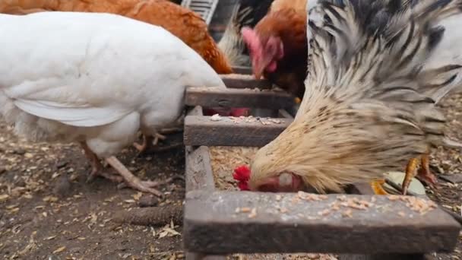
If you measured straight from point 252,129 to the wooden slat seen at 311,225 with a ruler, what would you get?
Around 10 inches.
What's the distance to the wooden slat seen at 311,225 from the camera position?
That's 22 inches.
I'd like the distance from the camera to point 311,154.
28 inches, roughly.
